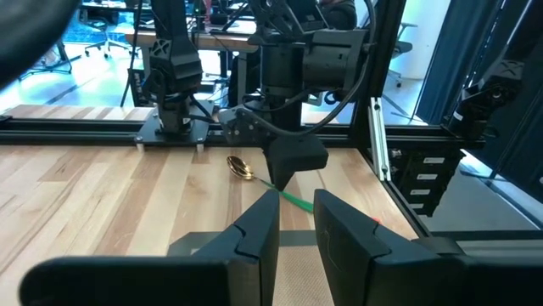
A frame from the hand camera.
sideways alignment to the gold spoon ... 0.068 m to the left
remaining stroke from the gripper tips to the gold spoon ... 0.344 m
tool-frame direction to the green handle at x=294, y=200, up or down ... down
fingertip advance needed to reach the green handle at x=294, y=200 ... 0.271 m
